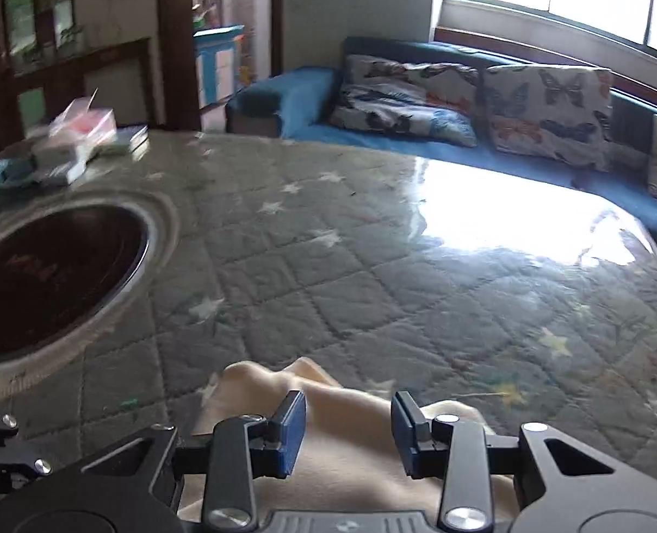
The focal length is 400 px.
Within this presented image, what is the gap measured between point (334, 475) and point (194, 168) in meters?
0.422

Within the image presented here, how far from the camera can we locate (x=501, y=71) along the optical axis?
1.548 metres

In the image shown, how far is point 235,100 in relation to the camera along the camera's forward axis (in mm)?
1369

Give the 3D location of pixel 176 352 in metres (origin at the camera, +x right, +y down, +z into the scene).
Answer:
(-0.096, 0.053, 0.238)

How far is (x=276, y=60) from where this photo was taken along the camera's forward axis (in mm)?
2064

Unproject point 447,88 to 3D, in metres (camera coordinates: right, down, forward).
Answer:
(0.517, -0.809, 1.635)

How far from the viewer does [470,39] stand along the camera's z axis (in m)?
1.902

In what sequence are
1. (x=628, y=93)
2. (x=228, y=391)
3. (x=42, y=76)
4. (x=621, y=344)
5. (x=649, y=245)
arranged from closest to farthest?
(x=228, y=391), (x=621, y=344), (x=649, y=245), (x=628, y=93), (x=42, y=76)

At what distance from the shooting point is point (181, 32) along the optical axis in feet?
7.256

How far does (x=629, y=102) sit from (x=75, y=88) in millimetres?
3210

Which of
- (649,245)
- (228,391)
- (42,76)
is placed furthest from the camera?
(42,76)

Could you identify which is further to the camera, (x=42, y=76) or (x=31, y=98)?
(x=31, y=98)

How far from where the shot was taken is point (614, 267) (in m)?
0.317

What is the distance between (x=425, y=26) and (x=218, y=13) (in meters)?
2.684

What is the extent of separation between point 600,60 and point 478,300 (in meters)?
2.634

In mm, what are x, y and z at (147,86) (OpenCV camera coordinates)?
(-1232, -1240, 2360)

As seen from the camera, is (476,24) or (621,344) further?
(476,24)

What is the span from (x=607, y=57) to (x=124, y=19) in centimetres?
313.9

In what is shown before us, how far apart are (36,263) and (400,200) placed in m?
0.373

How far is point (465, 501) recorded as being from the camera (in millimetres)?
57

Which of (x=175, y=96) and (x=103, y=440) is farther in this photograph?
(x=175, y=96)

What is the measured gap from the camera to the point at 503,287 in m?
0.290

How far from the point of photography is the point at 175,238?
34.6 cm
